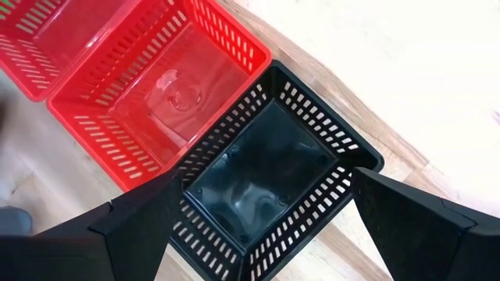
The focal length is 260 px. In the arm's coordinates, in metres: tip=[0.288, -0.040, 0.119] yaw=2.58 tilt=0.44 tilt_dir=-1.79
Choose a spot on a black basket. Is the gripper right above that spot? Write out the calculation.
Black basket: pixel (269, 168)
Spot straight below the gripper: (280, 166)
Offset right in the image ≈ -0.010 m
Offset up in the image ≈ -0.001 m
Image right, in the arm's axes = (cos(yaw), sin(yaw)) = (cos(2.58), sin(2.58)) = (-0.846, 0.533)
Image up, in the arm's axes = (-sin(yaw), cos(yaw)) = (-0.533, -0.846)
Move = offset right × image right + offset up × image up = -0.010 × (-0.846, 0.533) + (-0.001) × (-0.533, -0.846) = (0.009, -0.004) m
New position = tip + move = (0.288, -0.040) + (0.009, -0.004) = (0.297, -0.044) m
Length of the move = √(0.009² + (-0.004)²) = 0.010 m
Lined up (within 0.02 m)? 0.010 < 0.02, so yes
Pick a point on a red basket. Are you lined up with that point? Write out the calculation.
Red basket: pixel (168, 94)
Spot straight below the gripper: (280, 166)
Offset right in the image ≈ -0.108 m
Offset up in the image ≈ 0.069 m
Image right, in the arm's axes = (cos(yaw), sin(yaw)) = (cos(2.58), sin(2.58)) = (-0.846, 0.533)
Image up, in the arm's axes = (-sin(yaw), cos(yaw)) = (-0.533, -0.846)
Move = offset right × image right + offset up × image up = -0.108 × (-0.846, 0.533) + 0.069 × (-0.533, -0.846) = (0.055, -0.116) m
New position = tip + move = (0.288, -0.040) + (0.055, -0.116) = (0.343, -0.156) m
Length of the move = √(0.055² + (-0.116)²) = 0.128 m
Lined up (within 0.02 m)? 0.128 ≥ 0.02, so no
